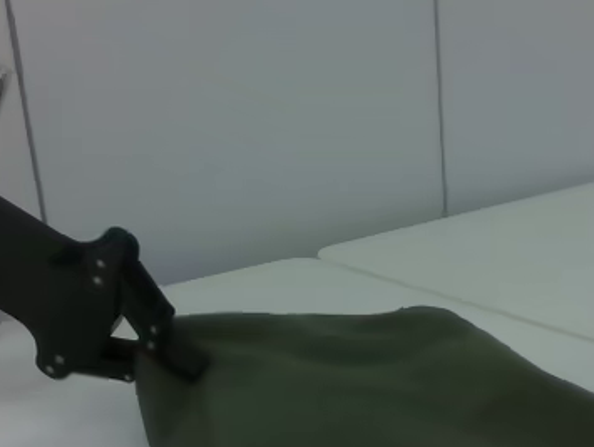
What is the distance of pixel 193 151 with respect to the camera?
91.2 centimetres

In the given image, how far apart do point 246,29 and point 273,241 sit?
0.20 m

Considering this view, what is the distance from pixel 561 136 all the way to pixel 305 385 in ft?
2.19

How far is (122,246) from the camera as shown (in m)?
0.50

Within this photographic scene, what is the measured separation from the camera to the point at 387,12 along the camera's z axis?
978mm

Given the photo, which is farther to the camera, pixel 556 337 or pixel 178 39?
pixel 178 39

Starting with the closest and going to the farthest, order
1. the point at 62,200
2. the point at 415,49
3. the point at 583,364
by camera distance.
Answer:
the point at 583,364 → the point at 62,200 → the point at 415,49

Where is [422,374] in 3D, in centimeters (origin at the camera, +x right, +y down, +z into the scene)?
(6.5, 7.8, 52.4)

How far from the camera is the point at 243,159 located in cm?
93.4

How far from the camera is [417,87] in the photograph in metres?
1.01

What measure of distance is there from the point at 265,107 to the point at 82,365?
0.48 meters

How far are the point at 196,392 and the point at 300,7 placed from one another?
507mm

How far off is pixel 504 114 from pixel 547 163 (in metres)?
0.08

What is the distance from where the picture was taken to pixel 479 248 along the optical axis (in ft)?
2.86

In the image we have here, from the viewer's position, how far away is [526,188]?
1086 mm

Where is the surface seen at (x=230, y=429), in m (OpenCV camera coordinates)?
(-0.032, 0.099, 0.483)

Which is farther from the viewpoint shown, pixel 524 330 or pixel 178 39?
pixel 178 39

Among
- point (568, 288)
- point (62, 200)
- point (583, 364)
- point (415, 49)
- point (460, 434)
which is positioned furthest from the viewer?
point (415, 49)

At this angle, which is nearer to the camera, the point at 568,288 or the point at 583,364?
the point at 583,364

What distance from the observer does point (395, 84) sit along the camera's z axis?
0.99 m

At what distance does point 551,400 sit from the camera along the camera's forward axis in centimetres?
48.0

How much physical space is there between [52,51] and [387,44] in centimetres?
32.1

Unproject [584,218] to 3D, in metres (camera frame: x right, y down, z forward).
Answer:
(0.267, -0.005, 0.941)
